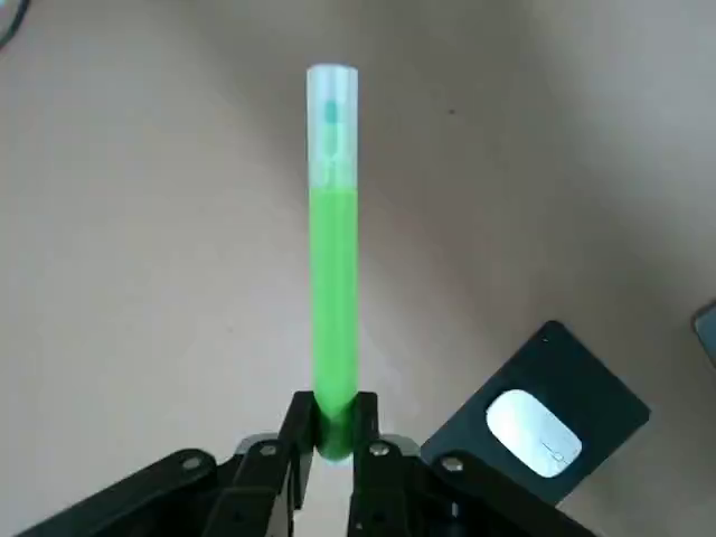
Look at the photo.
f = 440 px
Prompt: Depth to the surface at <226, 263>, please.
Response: 0.421 metres

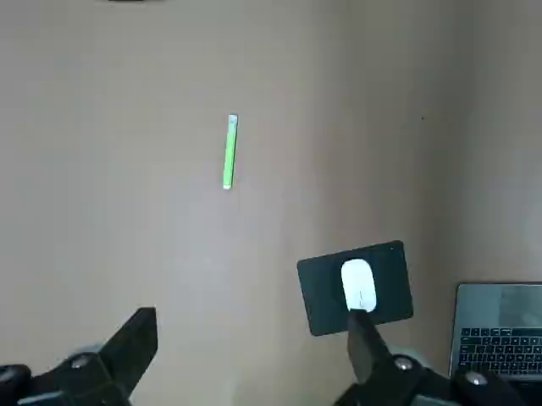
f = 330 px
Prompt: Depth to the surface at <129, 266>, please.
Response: 0.638 metres

